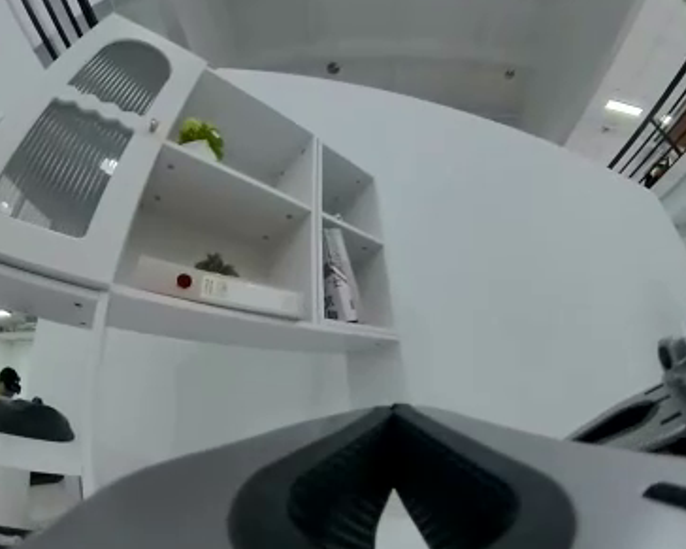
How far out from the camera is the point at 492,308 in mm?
981

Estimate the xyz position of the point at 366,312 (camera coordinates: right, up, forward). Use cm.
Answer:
(7.4, -12.1, 90.2)

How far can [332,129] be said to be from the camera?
1.498m

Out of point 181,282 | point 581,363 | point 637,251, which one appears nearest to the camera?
point 181,282

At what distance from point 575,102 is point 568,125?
45.5 cm

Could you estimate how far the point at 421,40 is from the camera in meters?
3.496

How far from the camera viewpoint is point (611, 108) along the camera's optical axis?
11.018 ft

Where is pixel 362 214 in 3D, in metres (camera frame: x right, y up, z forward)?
(0.070, 0.223, 1.031)

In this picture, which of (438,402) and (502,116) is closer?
(438,402)

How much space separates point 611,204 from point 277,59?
4.610 meters

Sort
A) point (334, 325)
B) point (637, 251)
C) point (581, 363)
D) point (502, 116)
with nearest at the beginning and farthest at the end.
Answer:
point (334, 325), point (581, 363), point (637, 251), point (502, 116)

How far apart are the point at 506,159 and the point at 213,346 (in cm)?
173.2

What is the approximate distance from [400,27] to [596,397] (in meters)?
4.891

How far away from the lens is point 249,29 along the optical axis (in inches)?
129.05

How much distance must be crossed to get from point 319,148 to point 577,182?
1.550 meters

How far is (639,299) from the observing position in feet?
3.100

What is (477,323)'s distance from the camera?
96.2 cm

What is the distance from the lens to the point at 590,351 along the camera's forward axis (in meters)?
0.863

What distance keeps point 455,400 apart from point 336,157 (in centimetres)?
93.1

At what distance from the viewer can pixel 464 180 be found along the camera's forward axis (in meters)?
1.288

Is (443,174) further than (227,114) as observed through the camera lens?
Yes

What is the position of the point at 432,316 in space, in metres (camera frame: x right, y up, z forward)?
(0.323, -0.153, 0.990)

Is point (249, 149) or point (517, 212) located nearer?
point (249, 149)
